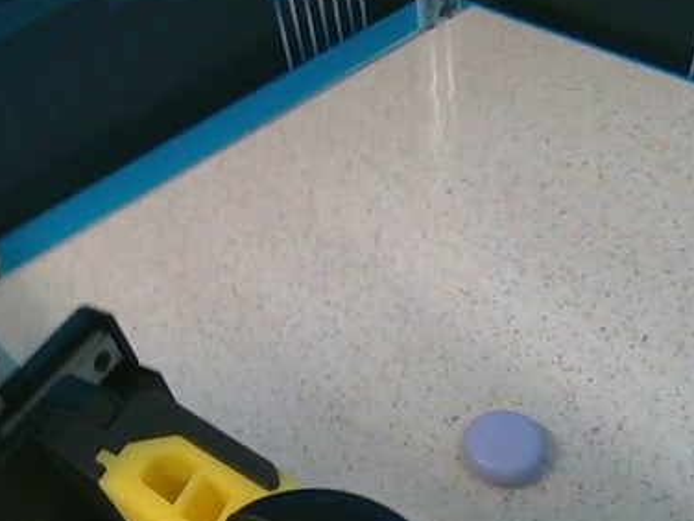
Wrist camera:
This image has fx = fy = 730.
camera to the spot at pixel 312,235 distance pls
Report lengths in cm. Digits only.
Answer:
63.8
What's the depth of the spot at pixel 8,407 in this frame, in cm? Digits only.
Answer:
16.5
The spot at pixel 312,235 is how far from the spot at pixel 54,294, in cm? Digits only.
Answer:
23.9
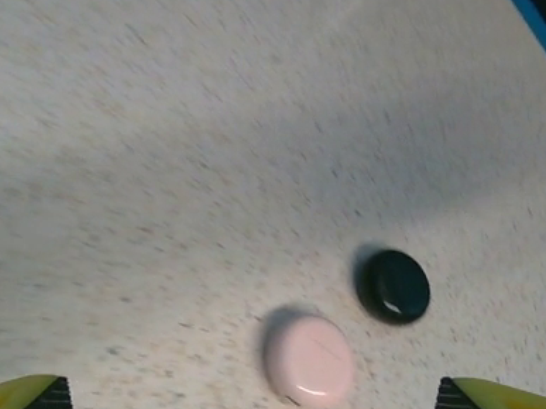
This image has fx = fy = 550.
camera to the spot at pixel 325,350 distance pls
Report lengths in cm. Digits only.
Answer:
29.0
What's the depth of the spot at pixel 542,203 in this frame, in cm? Digits only.
Answer:
49.2
The spot at pixel 473,96 is how far from the spot at pixel 542,203, in cm? Digits only.
Answer:
11.5
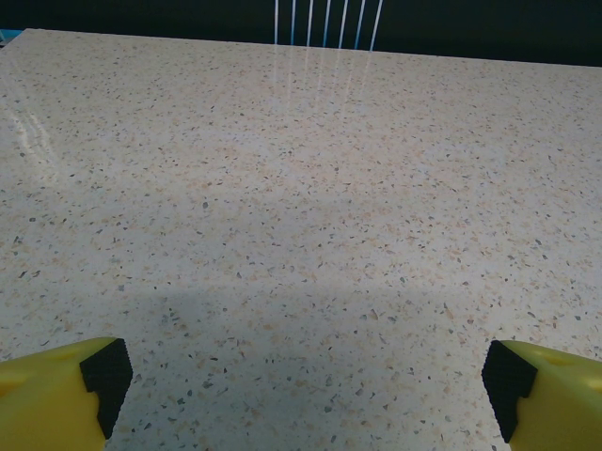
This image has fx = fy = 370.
camera to the spot at pixel 87,436 distance pls
Report lengths in cm. Digits only.
Answer:
7.8
What's the depth of the spot at pixel 149,324 in this frame, in cm? Digits only.
Answer:
17.6
The spot at pixel 149,324 is how far from the spot at pixel 55,398, in cm? Digits only.
Answer:
11.3
